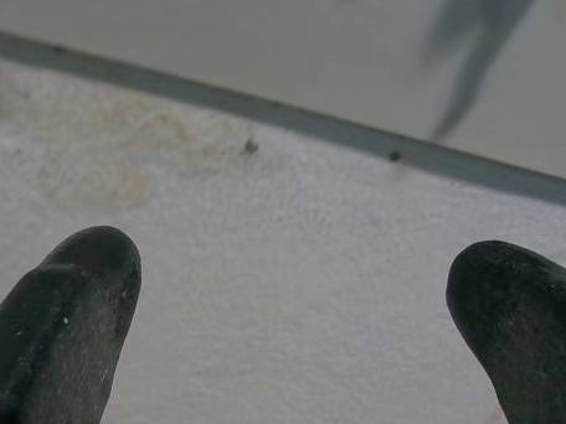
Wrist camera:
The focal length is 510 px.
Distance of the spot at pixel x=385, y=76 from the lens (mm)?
168 mm from the camera.
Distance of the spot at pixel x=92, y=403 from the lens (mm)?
77 mm from the camera.
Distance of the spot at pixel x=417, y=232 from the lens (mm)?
206 mm from the camera.
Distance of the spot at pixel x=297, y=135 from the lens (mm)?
176 mm from the camera.
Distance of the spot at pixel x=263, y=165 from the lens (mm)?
180 mm from the camera.
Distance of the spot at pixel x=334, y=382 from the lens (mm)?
246 mm from the camera.
